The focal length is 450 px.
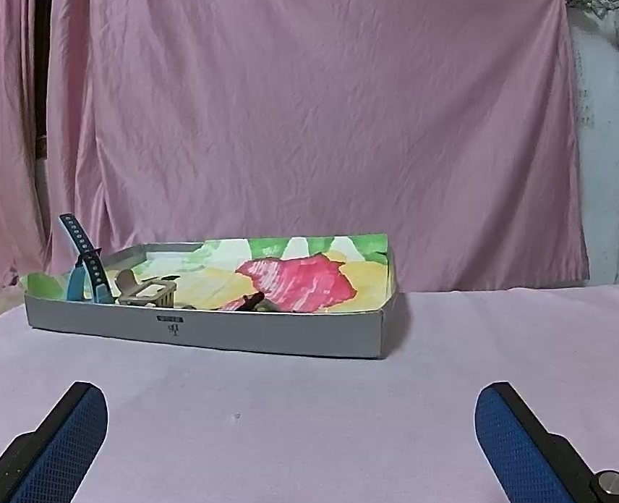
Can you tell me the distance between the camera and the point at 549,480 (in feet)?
0.223

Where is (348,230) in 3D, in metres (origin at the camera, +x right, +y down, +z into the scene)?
(0.103, -0.056, 1.179)

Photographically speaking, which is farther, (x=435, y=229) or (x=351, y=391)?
(x=435, y=229)

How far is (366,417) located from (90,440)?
183 mm

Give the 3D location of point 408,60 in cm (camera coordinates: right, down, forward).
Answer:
(27.2, -51.4, 110.4)

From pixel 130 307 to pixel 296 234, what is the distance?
0.855 meters

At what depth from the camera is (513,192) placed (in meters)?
1.119

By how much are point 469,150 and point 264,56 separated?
0.611 m

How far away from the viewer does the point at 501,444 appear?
0.301 ft

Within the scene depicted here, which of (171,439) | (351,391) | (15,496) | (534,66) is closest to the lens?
(15,496)

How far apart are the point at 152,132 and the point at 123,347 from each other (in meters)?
0.940

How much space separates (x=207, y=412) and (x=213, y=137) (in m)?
1.010

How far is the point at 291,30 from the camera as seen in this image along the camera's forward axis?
111.8 centimetres

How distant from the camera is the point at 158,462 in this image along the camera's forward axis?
204mm

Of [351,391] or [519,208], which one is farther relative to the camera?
[519,208]

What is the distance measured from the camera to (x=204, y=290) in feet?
1.582

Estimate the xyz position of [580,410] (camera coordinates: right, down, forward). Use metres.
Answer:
(0.169, 0.097, 0.226)

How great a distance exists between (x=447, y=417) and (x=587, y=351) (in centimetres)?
15.4

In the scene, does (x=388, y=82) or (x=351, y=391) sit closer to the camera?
(x=351, y=391)

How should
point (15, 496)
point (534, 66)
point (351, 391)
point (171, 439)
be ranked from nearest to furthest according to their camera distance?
point (15, 496) < point (171, 439) < point (351, 391) < point (534, 66)

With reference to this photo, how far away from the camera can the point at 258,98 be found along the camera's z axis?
114.7 cm

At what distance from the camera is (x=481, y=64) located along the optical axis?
3.554 feet

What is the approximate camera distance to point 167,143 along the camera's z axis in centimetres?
114.8
